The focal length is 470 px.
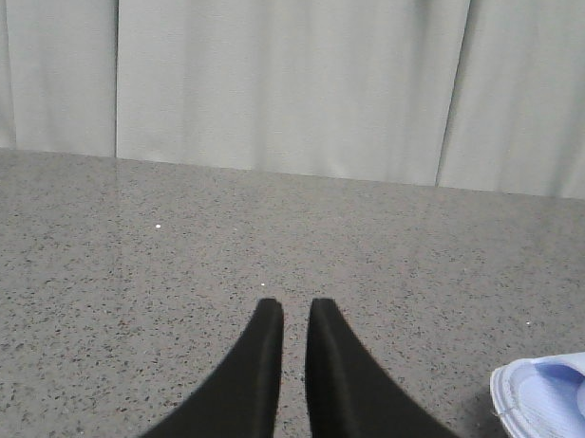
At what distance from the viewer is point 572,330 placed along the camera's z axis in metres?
0.367

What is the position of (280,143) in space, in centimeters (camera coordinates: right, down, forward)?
(-1.6, -10.4, 63.9)

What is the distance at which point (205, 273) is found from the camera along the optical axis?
379 mm

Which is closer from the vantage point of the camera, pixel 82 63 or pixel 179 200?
pixel 179 200

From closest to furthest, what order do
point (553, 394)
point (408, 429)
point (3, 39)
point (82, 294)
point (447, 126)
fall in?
point (408, 429) → point (553, 394) → point (82, 294) → point (3, 39) → point (447, 126)

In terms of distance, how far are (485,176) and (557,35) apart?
0.208 metres

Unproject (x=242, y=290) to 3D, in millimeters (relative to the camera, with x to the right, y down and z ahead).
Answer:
(-38, 55, 363)

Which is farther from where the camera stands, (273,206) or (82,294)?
(273,206)

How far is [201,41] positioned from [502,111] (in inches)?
16.04

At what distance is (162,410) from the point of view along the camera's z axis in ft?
0.831

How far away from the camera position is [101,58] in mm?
562

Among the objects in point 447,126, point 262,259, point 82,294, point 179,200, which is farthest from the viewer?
point 447,126

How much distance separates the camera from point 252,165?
2.098 ft

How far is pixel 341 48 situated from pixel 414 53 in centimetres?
9.8

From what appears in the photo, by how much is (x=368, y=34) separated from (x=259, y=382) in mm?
572

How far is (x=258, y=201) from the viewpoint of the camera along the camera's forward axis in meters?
0.530

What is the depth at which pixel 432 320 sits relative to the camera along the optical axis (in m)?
0.356

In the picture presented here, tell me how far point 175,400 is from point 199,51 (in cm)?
43.0

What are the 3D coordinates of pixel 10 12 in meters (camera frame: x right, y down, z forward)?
(-0.321, -0.235, 0.532)

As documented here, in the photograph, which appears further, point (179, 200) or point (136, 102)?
point (136, 102)

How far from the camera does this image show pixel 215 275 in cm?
37.8

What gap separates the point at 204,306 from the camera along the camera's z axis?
0.339 metres

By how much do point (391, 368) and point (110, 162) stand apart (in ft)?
1.443
